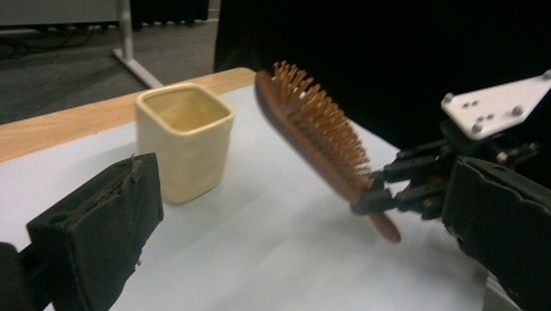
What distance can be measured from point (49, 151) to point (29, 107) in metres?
1.250

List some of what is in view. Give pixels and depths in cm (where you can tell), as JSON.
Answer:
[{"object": "cup", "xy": [184, 140], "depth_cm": 26.7}, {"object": "tilted hairbrush", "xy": [311, 131]}]

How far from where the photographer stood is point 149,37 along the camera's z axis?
80.30 inches

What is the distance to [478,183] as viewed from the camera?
0.249 ft

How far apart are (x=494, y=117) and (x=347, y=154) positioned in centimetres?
12.1

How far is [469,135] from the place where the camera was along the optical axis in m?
0.232

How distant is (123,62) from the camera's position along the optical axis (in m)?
1.668

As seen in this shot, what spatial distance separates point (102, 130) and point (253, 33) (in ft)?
3.804

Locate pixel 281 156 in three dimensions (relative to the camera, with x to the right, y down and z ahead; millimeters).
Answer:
(9, 2, 448)

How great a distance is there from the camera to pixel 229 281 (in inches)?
11.15

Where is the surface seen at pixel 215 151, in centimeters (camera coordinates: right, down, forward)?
(-6.5, -0.4, 31.1)

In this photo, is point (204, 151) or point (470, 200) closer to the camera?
point (470, 200)

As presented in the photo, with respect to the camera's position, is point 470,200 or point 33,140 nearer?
point 470,200

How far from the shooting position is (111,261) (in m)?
0.066

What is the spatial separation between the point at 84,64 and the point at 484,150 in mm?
1935

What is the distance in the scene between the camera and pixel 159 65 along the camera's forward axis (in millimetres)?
1789

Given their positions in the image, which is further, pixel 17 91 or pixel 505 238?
pixel 17 91

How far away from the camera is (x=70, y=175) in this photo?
0.327 meters
